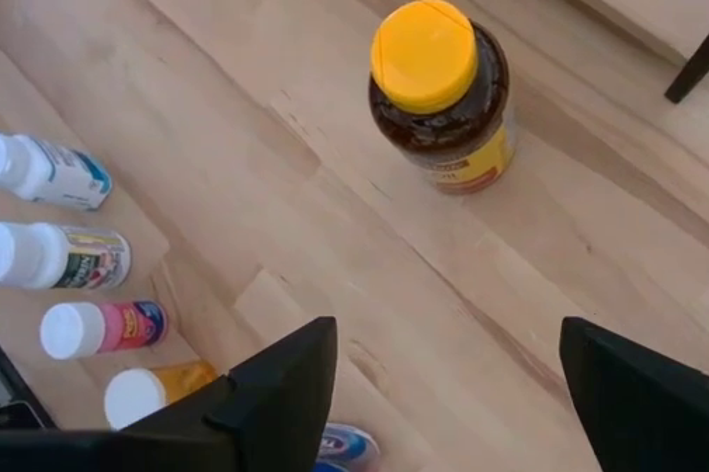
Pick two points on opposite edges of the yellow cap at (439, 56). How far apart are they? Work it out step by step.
Real size ≈ 4.7 cm
Edge pixels: (371, 56), (476, 56)
Apparent size = 476 − 371 = 105 px
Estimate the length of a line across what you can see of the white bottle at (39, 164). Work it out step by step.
Real size ≈ 4.9 cm
Edge pixels: (29, 199), (47, 142)
Apparent size = √((47 − 29)² + (199 − 142)²) = 60 px
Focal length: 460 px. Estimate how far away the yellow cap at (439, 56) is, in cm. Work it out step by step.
Depth = focal length × real size ÷ apparent size = 460 × 4.7 ÷ 105 = 20.6 cm
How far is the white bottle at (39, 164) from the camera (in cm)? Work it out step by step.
Depth = focal length × real size ÷ apparent size = 460 × 4.9 ÷ 60 = 37.6 cm
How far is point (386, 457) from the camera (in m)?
0.33
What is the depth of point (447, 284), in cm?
32.3
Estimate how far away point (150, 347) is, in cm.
38.0
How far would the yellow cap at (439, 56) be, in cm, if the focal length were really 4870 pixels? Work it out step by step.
Depth = focal length × real size ÷ apparent size = 4870 × 4.7 ÷ 105 = 218.0 cm
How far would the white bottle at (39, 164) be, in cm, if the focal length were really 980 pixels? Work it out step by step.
Depth = focal length × real size ÷ apparent size = 980 × 4.9 ÷ 60 = 80.0 cm
